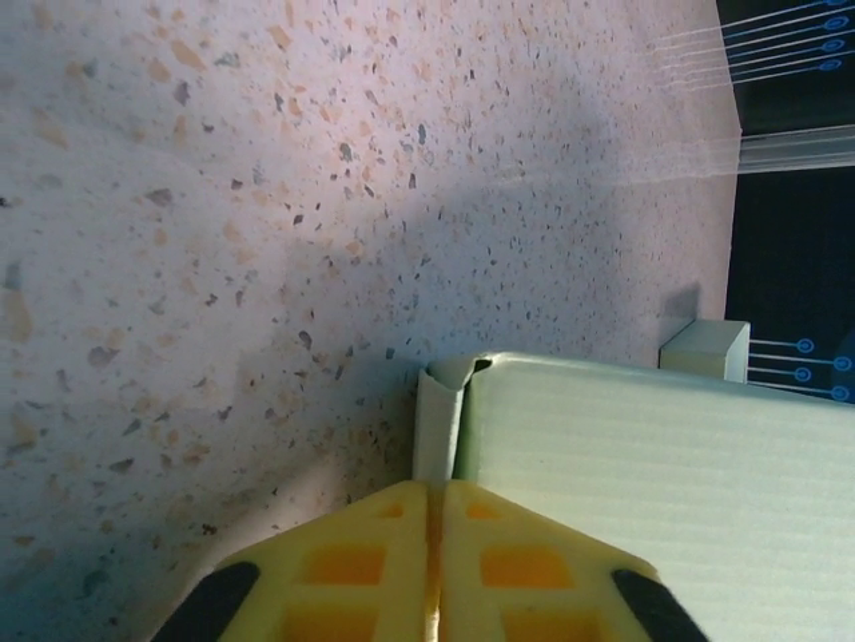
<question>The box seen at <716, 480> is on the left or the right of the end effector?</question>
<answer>I'm going with right.</answer>
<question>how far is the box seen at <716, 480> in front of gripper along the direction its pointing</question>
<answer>Estimated 1.0 inches.</answer>
